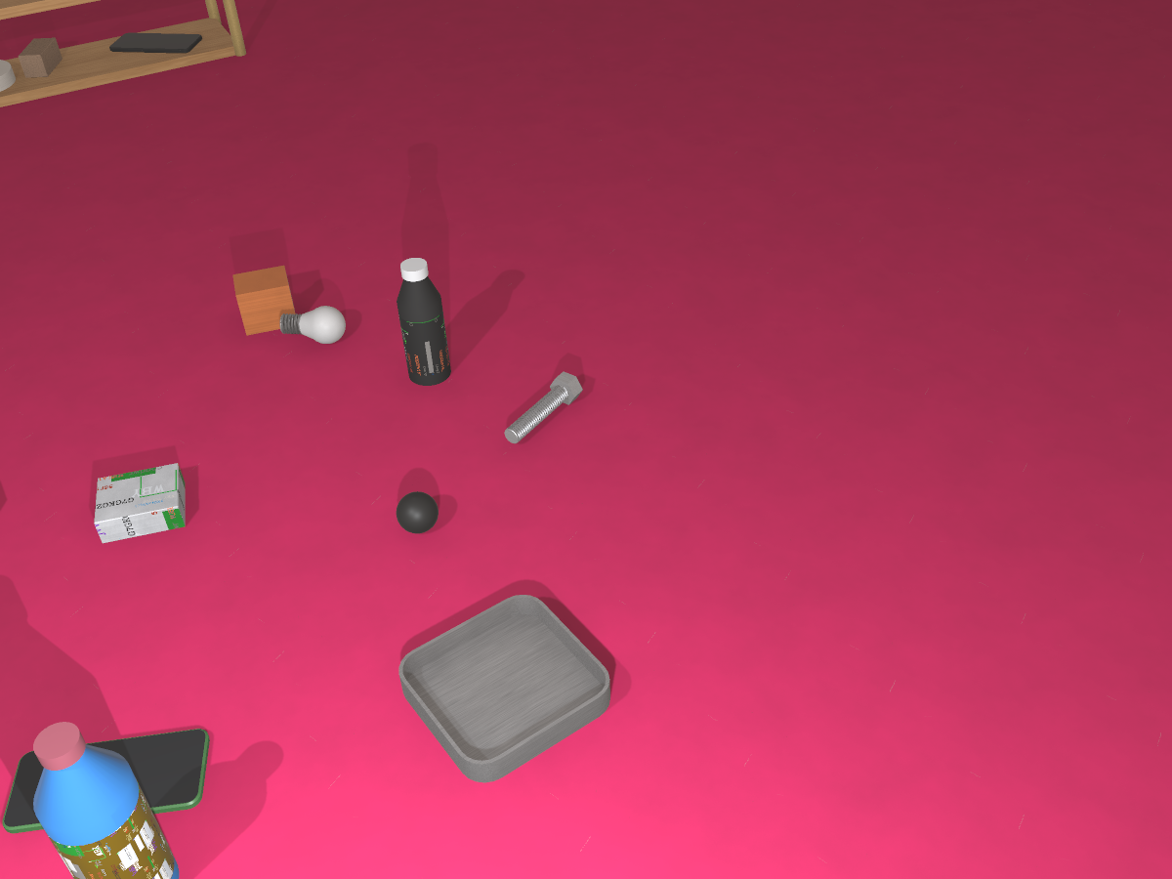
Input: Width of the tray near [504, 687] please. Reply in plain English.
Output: roughly 158mm
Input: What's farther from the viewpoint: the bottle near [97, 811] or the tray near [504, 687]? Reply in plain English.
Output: The tray is the farther one.
